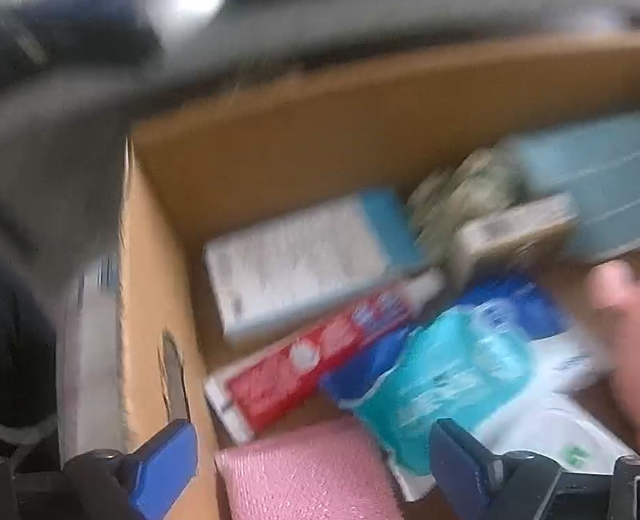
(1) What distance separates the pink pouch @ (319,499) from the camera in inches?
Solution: 9.3in
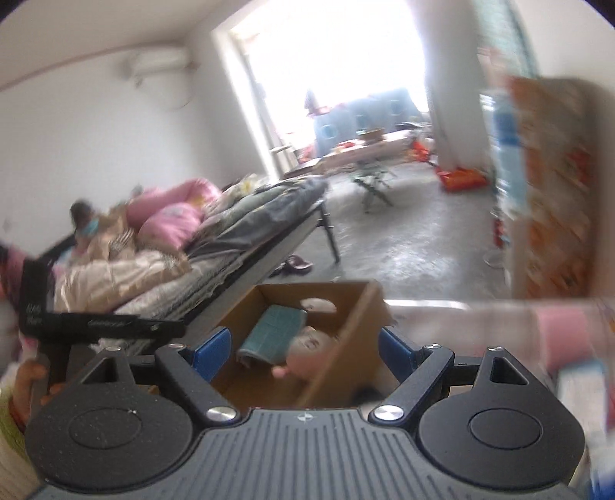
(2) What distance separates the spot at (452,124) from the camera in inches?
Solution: 76.5in
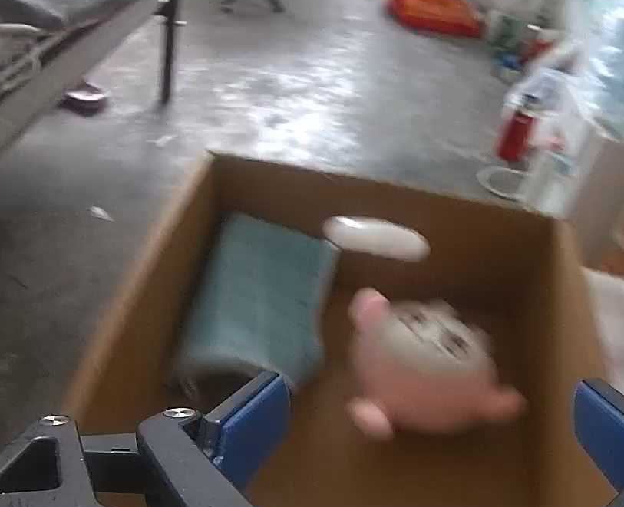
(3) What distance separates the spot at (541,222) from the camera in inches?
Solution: 16.2in
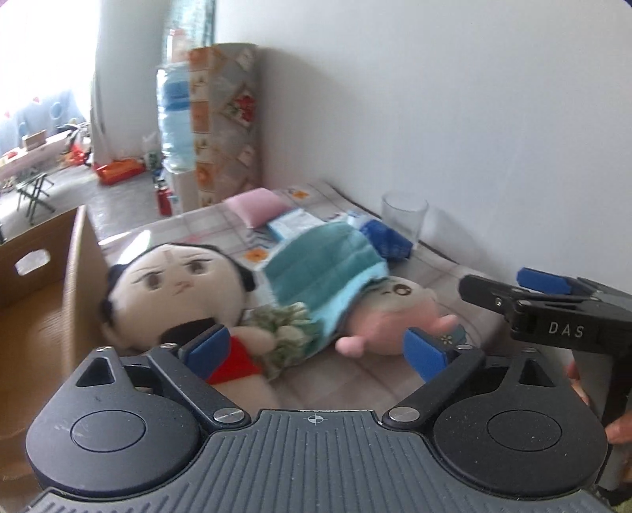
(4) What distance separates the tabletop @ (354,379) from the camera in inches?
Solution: 10.7in
